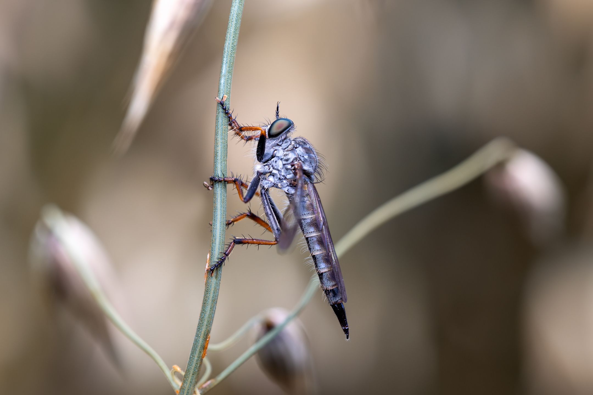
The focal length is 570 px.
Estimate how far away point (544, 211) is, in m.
0.05
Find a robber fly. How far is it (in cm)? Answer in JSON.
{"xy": [300, 194], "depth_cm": 3.7}
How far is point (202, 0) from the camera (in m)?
0.03
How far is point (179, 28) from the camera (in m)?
0.03
